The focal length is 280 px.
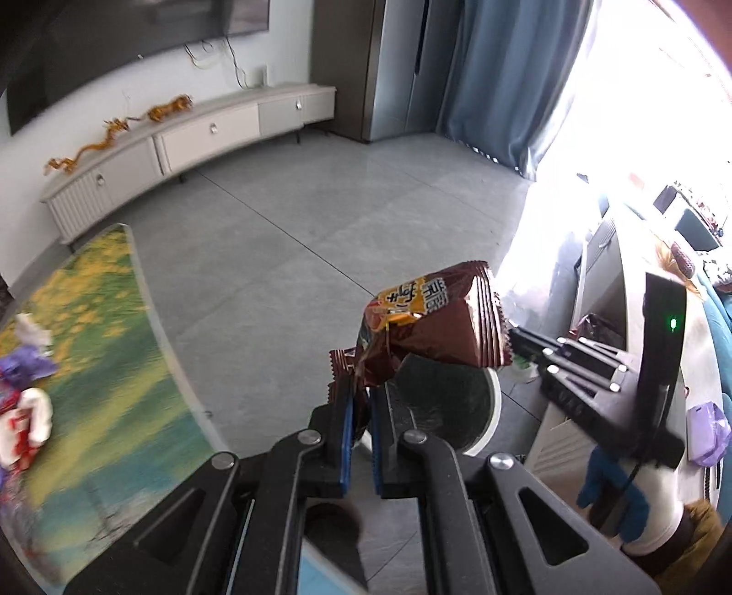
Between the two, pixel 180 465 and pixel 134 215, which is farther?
pixel 134 215

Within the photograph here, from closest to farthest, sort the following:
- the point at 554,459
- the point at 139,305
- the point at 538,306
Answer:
the point at 139,305, the point at 554,459, the point at 538,306

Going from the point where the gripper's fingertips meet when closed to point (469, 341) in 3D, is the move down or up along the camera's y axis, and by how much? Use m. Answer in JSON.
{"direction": "up", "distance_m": 0.024}

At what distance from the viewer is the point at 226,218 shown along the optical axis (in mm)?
1030

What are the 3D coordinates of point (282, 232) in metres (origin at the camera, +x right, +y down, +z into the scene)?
(-0.299, -0.284, 0.990)

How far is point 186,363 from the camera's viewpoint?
2.078ft

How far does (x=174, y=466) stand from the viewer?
129 millimetres

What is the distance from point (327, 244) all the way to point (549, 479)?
929 millimetres

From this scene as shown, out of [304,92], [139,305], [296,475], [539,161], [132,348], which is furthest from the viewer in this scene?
[539,161]

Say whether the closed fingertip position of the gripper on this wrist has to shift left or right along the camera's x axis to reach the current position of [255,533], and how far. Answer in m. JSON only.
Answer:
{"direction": "left", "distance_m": 0.021}

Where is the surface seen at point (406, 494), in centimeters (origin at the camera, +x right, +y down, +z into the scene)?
(1.2, 5.1, 6.4)

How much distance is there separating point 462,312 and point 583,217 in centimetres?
224.0

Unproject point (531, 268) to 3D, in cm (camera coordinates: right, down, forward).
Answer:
(71.2, -16.7, 102.2)

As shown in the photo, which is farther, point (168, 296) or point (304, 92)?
point (304, 92)

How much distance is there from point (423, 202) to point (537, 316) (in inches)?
28.20

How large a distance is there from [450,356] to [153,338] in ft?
0.72

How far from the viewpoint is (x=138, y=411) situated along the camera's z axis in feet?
0.48

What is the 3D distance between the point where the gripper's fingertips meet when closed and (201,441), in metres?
0.11

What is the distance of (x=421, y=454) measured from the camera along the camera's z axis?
68 millimetres

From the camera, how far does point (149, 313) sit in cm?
19.5

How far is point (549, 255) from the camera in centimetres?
110.8

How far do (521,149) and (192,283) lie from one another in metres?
2.24

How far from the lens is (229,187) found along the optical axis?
46.94 inches

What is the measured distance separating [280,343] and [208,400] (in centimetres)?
24.0

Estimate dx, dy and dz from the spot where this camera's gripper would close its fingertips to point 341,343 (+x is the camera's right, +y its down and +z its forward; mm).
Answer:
(-53, 57, 594)

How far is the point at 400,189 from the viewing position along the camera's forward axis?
4.194ft

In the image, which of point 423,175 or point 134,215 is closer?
point 134,215
